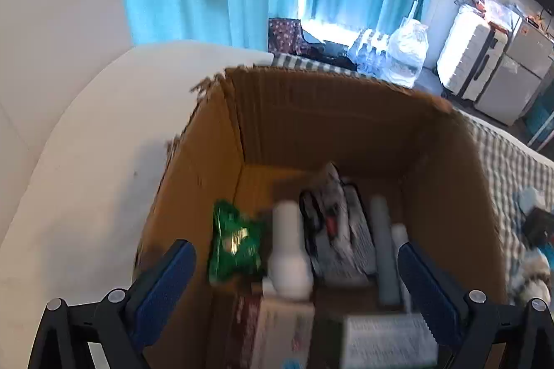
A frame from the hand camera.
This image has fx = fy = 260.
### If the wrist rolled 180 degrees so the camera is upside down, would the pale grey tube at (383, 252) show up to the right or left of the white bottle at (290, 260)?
left

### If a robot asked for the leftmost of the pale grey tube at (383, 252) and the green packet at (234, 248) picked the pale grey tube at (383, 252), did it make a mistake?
yes

